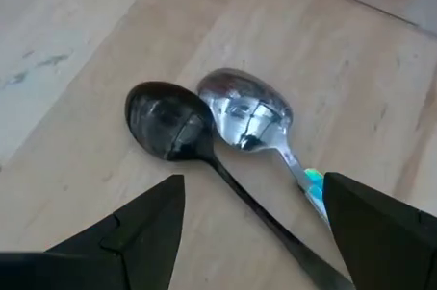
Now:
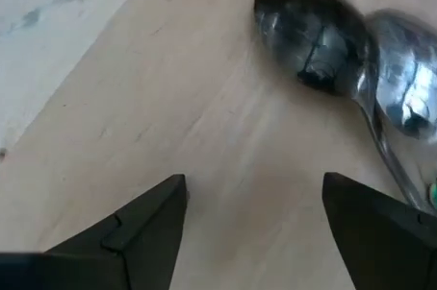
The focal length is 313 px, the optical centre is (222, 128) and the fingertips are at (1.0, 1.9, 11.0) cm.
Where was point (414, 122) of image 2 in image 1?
[251, 143]
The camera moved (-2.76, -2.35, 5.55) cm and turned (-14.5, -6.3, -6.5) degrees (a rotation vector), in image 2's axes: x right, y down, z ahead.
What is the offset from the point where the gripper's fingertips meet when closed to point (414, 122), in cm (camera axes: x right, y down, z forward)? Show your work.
Same point in image 1: (251, 143)
Lens distortion: small
With the camera's turn undone = (251, 143) rotated by (14.5, 6.3, 6.5) degrees = (290, 68)
Parallax in x = 290 - 414 = -124 px
Pixels from centre = 290 - 222 = 68 px
Depth = (focal length * move right - pixels from centre * move ahead) / parallax = (313 * (-2.76) - 68 * 5.55) / (-124) = (-863.88 - 377.4) / (-124) = -1241.28 / (-124) = 10.0 cm
Right of the camera = (x - centre x) * depth / focal length = (414 - 222) * 10.0 / 313 = 6.1 cm
Down from the camera = (y - centre y) * depth / focal length = (122 - 128) * 10.0 / 313 = -0.2 cm
Offset = (right, down, depth) - fingertips = (6.1, -0.2, 10.0) - (1.0, 1.9, 11.0) = (5.1, -2.1, -1.0) cm
Between the fingers? no
